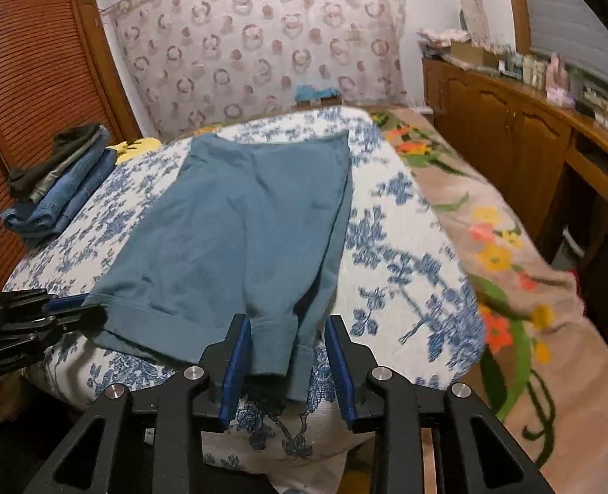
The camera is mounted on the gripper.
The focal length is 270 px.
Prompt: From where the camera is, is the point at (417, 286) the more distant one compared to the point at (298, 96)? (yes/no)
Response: no

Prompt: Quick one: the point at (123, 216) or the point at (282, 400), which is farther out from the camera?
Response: the point at (123, 216)

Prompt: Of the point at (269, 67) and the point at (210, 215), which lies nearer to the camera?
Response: the point at (210, 215)

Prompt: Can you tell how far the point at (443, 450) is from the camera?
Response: 5.5 centimeters

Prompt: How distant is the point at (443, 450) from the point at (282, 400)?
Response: 9.4 centimeters

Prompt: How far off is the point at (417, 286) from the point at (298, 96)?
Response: 206.6 centimeters

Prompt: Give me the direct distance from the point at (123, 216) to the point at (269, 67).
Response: 194.9 centimeters

